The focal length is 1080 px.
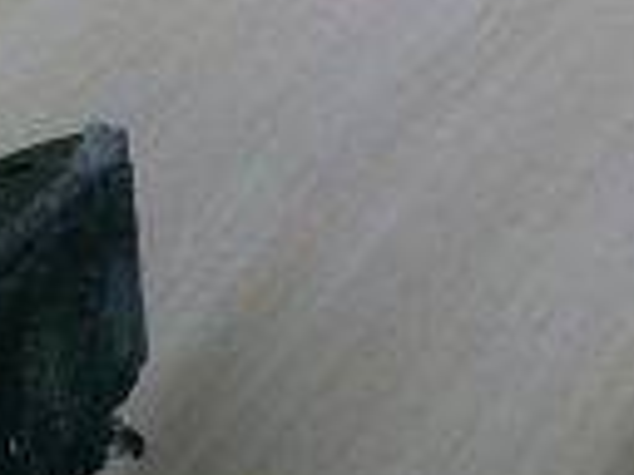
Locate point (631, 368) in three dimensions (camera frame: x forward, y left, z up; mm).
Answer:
(118, -35, -15)

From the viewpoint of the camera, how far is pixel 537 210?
0.413ft

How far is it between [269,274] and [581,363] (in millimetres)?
36

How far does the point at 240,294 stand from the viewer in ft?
0.402

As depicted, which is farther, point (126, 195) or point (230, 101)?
point (230, 101)

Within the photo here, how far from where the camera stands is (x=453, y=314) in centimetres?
12.1

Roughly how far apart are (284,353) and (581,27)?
0.187 feet

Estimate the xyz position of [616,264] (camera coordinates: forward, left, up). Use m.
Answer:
(0.123, -0.035, -0.003)

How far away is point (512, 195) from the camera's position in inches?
4.99

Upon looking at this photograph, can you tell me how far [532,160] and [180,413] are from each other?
0.161 feet

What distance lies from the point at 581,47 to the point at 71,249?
0.077 meters

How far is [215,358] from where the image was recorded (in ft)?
0.393

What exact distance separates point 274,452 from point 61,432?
0.035 m

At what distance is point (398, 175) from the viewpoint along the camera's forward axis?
0.419 ft

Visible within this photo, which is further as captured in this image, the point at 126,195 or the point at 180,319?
the point at 180,319

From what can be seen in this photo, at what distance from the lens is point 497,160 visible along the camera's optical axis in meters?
0.128

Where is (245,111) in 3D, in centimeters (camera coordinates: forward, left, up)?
(13.1, 0.8, 1.5)

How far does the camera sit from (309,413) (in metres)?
0.117

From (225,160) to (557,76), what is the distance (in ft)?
0.139

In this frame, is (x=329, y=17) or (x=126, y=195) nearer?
(x=126, y=195)

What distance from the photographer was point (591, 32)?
0.135 m
